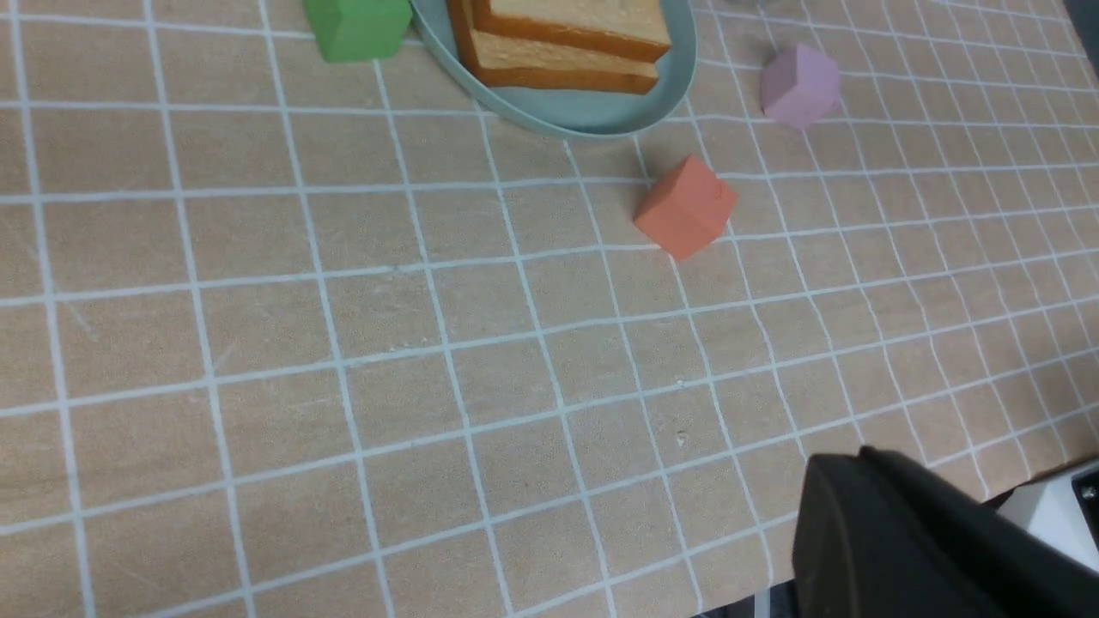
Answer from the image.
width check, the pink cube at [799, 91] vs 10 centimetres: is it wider No.
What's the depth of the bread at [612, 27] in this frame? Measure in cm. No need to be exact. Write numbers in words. Forty centimetres.
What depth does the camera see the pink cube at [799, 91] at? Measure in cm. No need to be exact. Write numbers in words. Forty-eight centimetres.
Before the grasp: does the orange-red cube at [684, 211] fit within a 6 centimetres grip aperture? Yes.
